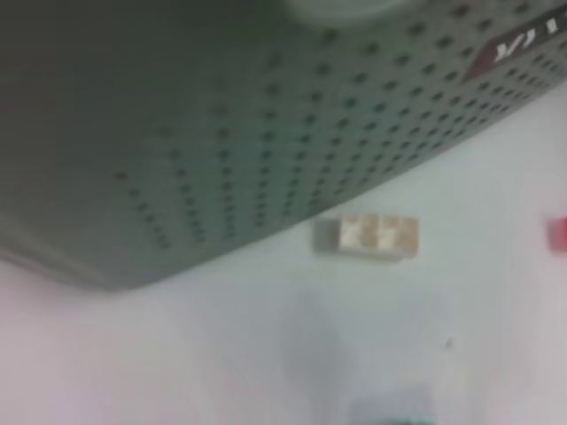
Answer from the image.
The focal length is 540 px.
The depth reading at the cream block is 21.5 cm.
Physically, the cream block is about 3.2 cm in length.
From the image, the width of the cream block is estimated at 1.7 cm.
